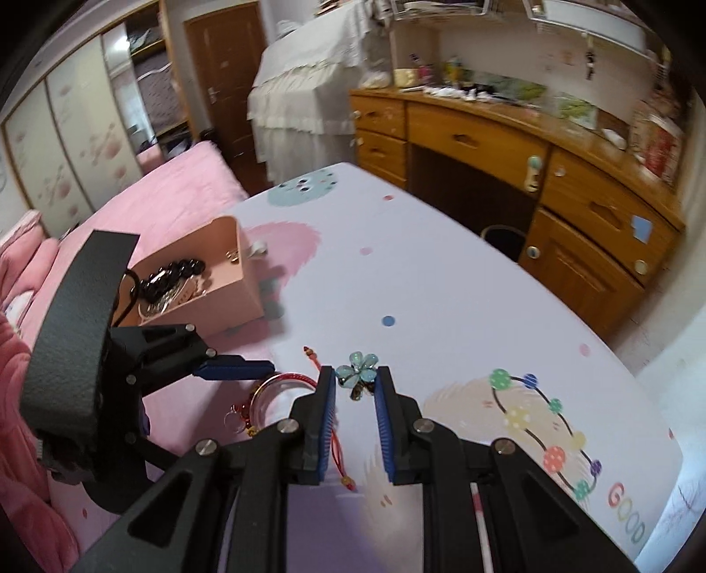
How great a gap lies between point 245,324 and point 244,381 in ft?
0.189

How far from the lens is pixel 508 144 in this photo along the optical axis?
0.485m

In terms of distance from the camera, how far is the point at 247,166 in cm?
233.5

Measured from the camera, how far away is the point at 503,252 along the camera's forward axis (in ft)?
2.912

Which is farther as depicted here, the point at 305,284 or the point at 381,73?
the point at 381,73

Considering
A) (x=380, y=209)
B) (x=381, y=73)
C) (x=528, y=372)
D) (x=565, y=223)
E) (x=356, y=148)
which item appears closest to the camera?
(x=528, y=372)

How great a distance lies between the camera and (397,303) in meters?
0.229

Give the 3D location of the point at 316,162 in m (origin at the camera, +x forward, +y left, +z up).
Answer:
(1.197, 0.186, 0.699)

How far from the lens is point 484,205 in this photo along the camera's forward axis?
101.8 centimetres

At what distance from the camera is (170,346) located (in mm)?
154

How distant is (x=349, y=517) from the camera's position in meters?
0.128

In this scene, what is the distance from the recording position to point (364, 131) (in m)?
0.944

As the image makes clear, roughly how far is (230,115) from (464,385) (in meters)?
3.582

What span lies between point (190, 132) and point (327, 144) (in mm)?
2043

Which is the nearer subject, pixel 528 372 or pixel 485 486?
pixel 485 486

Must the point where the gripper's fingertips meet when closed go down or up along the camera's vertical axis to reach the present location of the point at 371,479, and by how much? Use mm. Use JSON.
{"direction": "down", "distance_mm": 74}

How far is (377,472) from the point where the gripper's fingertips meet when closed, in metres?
0.072

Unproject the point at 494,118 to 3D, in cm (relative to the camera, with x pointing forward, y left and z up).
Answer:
(46.4, -33.4, 44.0)

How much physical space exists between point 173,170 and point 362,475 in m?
1.761

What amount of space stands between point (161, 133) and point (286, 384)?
303.6cm

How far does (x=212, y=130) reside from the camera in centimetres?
237.8

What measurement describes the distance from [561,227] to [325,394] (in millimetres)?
657

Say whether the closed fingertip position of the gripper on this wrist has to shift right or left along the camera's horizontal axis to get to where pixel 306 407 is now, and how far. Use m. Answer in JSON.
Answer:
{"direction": "left", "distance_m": 0.018}

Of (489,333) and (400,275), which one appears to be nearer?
(489,333)

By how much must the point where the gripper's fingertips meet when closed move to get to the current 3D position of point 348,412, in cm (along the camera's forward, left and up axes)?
(4.5, 0.5, -3.8)

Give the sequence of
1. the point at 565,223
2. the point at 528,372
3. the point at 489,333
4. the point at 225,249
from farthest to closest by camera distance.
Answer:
the point at 565,223 > the point at 225,249 > the point at 489,333 > the point at 528,372

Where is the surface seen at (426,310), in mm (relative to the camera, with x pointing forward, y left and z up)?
(220, -60, -6)
